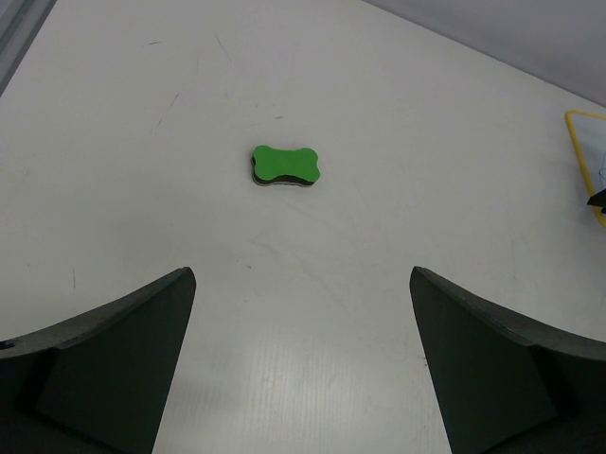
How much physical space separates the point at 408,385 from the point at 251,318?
0.174m

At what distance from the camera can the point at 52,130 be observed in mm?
349

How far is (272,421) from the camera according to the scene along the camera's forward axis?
324 mm

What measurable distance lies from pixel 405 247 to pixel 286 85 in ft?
0.792

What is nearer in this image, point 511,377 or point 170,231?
point 511,377

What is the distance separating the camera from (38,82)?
14.16 inches

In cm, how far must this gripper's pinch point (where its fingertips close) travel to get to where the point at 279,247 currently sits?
23.1

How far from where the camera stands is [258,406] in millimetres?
325

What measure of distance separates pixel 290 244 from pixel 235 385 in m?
0.143

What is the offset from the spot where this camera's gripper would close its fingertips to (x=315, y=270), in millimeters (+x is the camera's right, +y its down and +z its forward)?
(13, 22, 233)

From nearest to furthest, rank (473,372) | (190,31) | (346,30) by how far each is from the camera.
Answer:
1. (473,372)
2. (190,31)
3. (346,30)

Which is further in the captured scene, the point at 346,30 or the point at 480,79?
the point at 480,79

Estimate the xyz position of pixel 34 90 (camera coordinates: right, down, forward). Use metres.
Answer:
(-0.262, -0.138, 0.356)

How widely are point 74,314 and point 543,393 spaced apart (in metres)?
0.336

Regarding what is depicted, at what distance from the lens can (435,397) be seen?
0.378 meters

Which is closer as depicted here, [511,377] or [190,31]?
[511,377]

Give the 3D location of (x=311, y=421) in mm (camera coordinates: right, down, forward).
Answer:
(6, 171, 334)

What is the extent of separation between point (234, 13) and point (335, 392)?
459 mm

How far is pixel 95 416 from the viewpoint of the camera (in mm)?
81

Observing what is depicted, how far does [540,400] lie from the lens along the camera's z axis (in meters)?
0.068

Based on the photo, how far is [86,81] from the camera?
0.375 meters

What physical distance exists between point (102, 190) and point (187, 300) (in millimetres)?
256

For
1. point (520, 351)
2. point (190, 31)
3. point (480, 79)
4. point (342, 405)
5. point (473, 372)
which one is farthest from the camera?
point (480, 79)

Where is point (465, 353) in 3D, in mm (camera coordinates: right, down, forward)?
(43, 32, 99)

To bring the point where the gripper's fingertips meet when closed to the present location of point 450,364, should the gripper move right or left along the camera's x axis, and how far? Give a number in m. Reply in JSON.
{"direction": "right", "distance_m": 0.045}

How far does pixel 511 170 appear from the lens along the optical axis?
1.728 feet

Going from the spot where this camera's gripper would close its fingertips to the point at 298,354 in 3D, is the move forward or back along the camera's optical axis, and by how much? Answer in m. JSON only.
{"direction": "forward", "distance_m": 0.201}
